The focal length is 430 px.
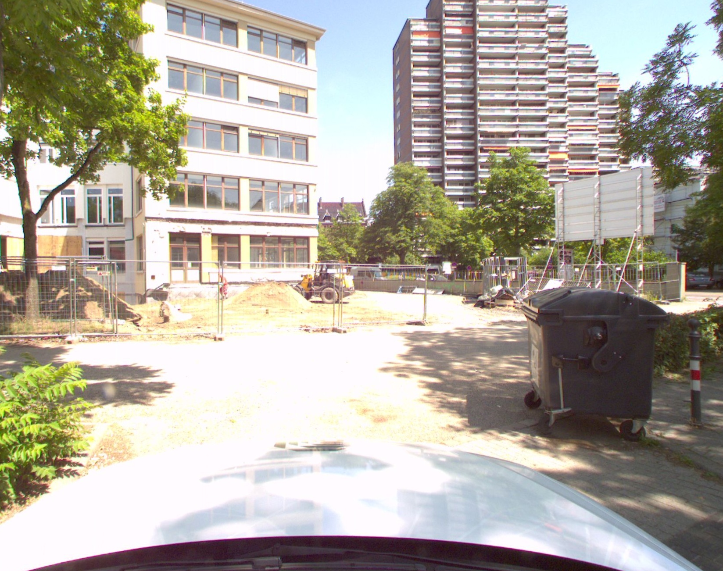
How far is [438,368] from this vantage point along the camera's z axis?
756 cm

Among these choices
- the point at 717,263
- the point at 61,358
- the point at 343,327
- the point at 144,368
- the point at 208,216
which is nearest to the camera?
the point at 144,368

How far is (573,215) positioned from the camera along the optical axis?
27.1 metres

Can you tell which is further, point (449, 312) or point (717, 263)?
point (717, 263)

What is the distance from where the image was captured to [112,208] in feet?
102

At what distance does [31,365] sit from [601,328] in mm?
5010

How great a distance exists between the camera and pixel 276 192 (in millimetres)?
32189

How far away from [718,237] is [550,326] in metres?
43.8

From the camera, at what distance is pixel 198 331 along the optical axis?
12.0 m

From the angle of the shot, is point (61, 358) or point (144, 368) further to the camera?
point (61, 358)

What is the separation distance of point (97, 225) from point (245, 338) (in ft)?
89.6

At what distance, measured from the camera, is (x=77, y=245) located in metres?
30.6

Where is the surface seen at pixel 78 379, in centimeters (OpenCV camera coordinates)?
(-209, 69, 289)

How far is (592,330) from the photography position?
14.4 ft

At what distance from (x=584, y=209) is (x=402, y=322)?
1694 centimetres

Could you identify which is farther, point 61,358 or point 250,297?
point 250,297

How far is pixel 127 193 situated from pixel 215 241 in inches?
346

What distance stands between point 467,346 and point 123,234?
99.8ft

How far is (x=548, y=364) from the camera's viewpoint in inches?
178

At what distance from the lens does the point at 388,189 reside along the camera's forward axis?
41.9 metres

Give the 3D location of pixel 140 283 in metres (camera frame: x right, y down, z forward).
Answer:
(-16.06, -0.12, 28.85)

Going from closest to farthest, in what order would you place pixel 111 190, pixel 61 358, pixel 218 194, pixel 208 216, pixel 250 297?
pixel 61 358
pixel 250 297
pixel 208 216
pixel 111 190
pixel 218 194

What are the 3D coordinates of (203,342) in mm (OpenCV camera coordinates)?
(-3974, 1399, 10198)
